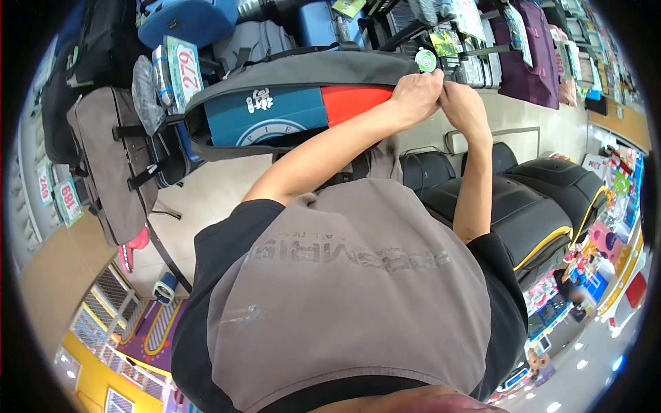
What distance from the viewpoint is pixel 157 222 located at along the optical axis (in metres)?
1.621

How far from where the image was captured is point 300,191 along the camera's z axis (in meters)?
0.307

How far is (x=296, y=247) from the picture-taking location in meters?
0.192

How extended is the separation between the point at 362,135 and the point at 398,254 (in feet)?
0.594

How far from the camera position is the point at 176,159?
0.746 m

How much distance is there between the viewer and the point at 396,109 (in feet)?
1.013

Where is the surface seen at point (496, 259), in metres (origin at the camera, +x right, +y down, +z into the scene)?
(0.250, 0.083, 0.245)

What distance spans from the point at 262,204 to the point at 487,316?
11.56 inches

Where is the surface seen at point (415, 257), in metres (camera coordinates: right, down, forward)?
(0.089, 0.057, 0.214)

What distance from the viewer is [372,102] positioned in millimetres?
374

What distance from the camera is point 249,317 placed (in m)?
0.142

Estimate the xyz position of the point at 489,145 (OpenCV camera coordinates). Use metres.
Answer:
(0.272, -0.105, 0.286)

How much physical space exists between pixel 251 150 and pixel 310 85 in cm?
17.0

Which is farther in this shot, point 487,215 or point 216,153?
point 216,153

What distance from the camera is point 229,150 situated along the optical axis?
0.379 m

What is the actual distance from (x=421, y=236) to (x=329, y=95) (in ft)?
0.996

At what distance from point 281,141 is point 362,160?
163mm

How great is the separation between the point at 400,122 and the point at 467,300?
0.269m

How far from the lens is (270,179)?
0.275 meters
